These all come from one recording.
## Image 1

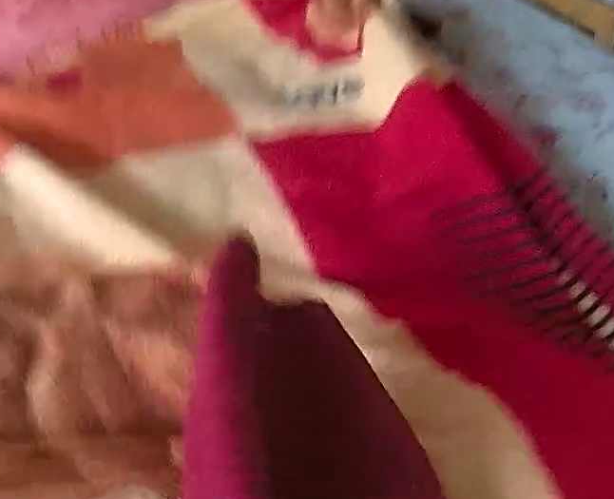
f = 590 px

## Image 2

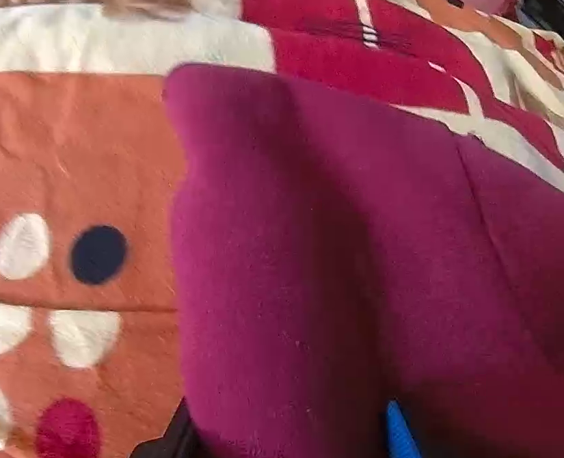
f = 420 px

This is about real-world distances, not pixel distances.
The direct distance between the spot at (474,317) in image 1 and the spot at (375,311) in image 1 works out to 1.7 in.
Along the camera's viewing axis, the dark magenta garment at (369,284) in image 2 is 5.2 in out.
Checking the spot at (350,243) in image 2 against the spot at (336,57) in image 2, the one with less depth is the spot at (350,243) in image 2.
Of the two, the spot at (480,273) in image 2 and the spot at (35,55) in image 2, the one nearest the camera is the spot at (480,273) in image 2.
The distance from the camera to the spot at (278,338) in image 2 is 4.2 in.
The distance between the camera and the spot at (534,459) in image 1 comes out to 6.8 in.
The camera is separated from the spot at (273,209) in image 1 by 11.4 in.
